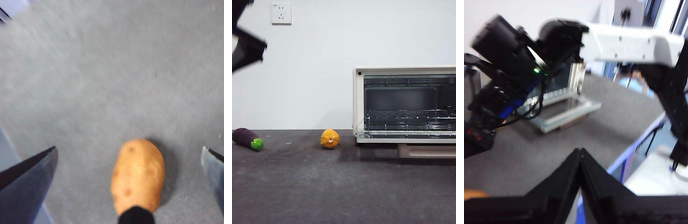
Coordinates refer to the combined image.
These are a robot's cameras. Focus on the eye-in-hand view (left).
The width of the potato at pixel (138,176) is 2.3 inches.
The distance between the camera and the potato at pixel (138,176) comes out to 8.8 inches.
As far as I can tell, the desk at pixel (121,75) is 13.0 inches from the camera.
